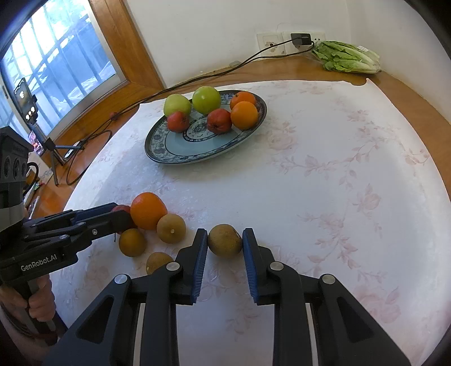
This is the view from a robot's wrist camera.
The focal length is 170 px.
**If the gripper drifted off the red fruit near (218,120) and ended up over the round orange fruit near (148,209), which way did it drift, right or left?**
left

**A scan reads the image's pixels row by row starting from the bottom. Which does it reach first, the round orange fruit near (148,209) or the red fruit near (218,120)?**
the round orange fruit

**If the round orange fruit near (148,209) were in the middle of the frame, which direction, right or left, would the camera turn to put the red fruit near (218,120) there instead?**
right

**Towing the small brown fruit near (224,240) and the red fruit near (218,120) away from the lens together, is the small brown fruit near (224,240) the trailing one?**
yes

